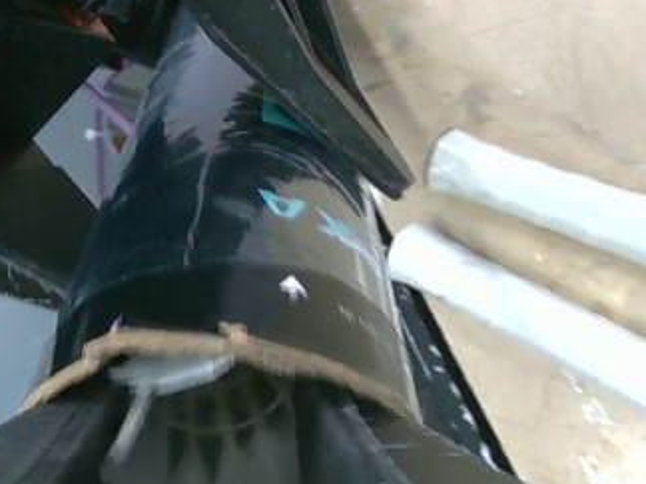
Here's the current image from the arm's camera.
(1) Does pixel <68, 367> lie farther from the camera than pixel <497, 259>? Write 1 for yes and 0 for no.
Solution: 0
(2) How far from the camera would you say pixel <262, 202> is (centimetres)?
Solution: 13.2
(3) If I'm looking through this camera, how far away is pixel <563, 399> (centimetres)?
Solution: 34.9
(4) Give me the range from the camera to pixel <130, 267>. (Unit: centimetres)
Solution: 11.8
